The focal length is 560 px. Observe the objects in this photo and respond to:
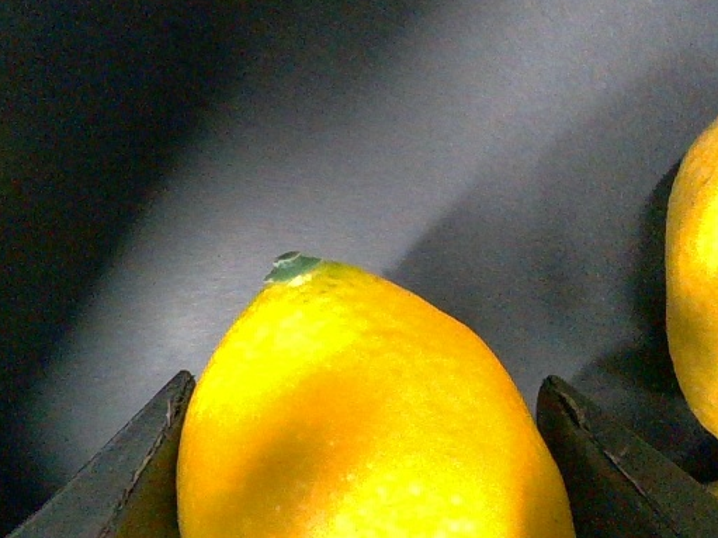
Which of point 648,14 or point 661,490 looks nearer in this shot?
point 661,490

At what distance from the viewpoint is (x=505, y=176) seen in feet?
0.496

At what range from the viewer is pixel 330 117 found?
0.529 ft

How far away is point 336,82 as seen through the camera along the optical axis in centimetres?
16.0

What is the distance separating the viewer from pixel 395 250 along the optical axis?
0.159 metres

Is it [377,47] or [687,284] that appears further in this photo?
[377,47]

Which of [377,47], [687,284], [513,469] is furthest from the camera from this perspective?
[377,47]

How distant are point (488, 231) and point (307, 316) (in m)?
0.086

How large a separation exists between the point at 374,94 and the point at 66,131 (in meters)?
0.103

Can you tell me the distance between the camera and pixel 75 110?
0.178 meters

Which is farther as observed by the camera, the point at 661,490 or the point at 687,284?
the point at 687,284

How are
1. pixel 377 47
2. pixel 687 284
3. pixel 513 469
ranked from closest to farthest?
1. pixel 513 469
2. pixel 687 284
3. pixel 377 47

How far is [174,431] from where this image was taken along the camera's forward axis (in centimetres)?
8.0

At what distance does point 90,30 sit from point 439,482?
6.92 inches

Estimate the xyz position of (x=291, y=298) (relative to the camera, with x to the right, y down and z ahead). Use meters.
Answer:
(-0.010, 0.004, 0.083)

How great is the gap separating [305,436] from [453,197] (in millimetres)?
99

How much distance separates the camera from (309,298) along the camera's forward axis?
82 millimetres

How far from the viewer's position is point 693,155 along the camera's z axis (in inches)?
4.75

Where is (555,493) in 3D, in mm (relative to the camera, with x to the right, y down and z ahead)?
(27, 31, 78)

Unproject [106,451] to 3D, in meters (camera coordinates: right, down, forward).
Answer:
(-0.034, 0.025, 0.074)

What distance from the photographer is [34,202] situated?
18.3 cm

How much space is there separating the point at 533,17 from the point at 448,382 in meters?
0.112
